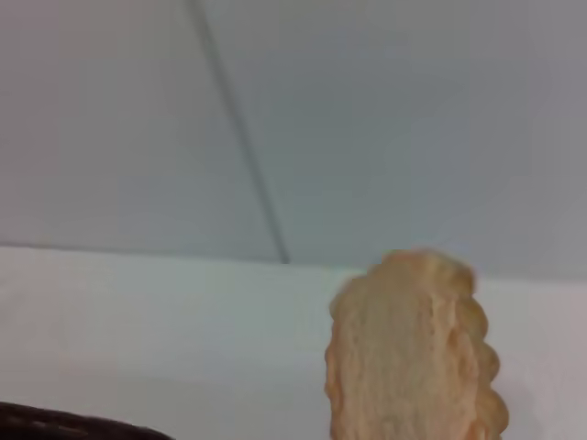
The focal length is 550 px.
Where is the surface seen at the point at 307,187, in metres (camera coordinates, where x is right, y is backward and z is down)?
(0.007, -0.476, -0.029)

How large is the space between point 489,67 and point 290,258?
0.264 m

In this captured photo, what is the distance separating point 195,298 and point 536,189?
1.027ft

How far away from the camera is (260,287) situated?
0.523m

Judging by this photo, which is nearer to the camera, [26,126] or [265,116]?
[265,116]

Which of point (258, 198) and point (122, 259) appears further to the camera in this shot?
point (122, 259)

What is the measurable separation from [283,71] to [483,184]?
17.2 cm

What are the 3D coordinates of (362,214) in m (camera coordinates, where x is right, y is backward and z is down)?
(0.054, -0.479, -0.006)

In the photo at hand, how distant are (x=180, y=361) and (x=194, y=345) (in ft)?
0.062

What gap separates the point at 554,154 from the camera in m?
0.389

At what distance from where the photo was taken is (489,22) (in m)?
0.339

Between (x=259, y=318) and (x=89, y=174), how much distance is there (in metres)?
0.221

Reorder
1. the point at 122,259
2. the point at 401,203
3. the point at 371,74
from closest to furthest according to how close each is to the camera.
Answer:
the point at 371,74
the point at 401,203
the point at 122,259

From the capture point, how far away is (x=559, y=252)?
44.5 cm

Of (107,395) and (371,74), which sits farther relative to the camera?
(107,395)

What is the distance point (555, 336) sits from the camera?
1.365 feet

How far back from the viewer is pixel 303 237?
1.708 ft

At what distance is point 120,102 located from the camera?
469 mm

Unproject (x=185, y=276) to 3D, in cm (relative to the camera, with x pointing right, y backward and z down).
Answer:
(-11.4, -55.7, 5.5)

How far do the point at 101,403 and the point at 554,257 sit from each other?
385 mm

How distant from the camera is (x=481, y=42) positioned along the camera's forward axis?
13.74 inches

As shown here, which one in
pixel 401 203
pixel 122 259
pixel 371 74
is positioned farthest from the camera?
pixel 122 259

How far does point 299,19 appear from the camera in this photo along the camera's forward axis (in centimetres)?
37.2
